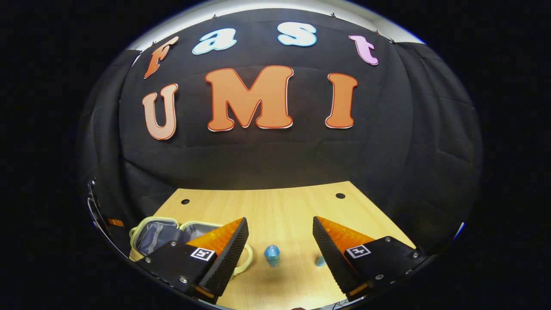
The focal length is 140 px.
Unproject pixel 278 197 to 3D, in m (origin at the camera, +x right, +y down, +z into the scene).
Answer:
(0.012, 0.225, 0.686)

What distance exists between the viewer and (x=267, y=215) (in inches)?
22.01

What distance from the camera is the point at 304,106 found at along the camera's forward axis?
54.6 centimetres

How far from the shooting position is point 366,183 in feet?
2.471

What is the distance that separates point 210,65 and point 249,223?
787 mm

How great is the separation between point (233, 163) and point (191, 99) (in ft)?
1.338

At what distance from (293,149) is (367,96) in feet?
1.675

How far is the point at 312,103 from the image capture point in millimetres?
541

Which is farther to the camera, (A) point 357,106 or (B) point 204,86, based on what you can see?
(A) point 357,106

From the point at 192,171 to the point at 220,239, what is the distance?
2.272 ft

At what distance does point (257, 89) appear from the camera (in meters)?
0.491

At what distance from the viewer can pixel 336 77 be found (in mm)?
479

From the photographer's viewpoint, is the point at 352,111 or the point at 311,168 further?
the point at 311,168

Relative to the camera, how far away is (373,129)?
612 mm

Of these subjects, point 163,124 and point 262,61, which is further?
point 163,124

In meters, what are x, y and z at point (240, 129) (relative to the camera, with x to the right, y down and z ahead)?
(-0.153, -0.143, 0.576)

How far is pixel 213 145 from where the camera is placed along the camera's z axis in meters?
0.602

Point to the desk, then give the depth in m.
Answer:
(230, 204), 0.639 m
